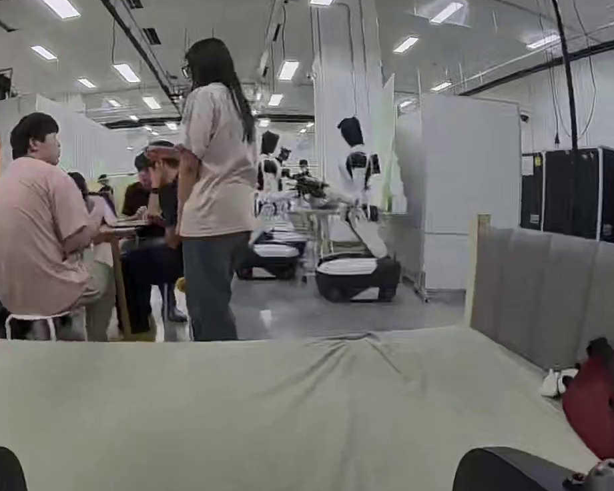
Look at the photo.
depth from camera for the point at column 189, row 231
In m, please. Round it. 1.4 metres.
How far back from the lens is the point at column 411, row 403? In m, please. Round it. 0.8 metres.
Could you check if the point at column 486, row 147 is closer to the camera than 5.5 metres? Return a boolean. True
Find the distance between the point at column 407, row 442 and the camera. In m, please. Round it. 0.6 metres.
